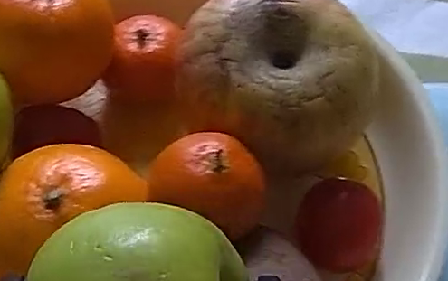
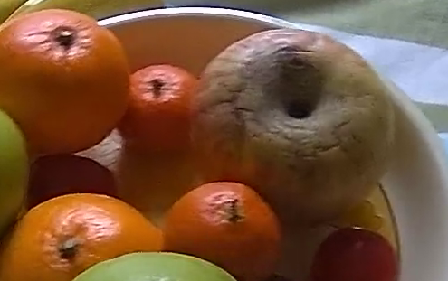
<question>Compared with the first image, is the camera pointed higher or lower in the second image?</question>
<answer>Higher.</answer>
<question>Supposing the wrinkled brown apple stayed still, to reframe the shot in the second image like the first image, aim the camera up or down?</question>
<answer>Down.</answer>
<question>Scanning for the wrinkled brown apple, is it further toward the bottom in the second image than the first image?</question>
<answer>Yes.</answer>
